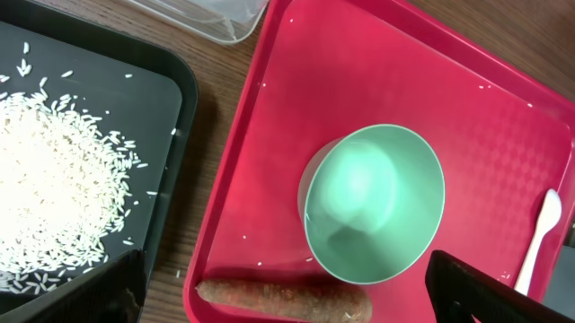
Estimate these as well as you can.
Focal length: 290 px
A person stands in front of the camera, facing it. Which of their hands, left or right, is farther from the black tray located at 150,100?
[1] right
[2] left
2
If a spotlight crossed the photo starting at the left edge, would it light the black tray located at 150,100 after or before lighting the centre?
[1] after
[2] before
2
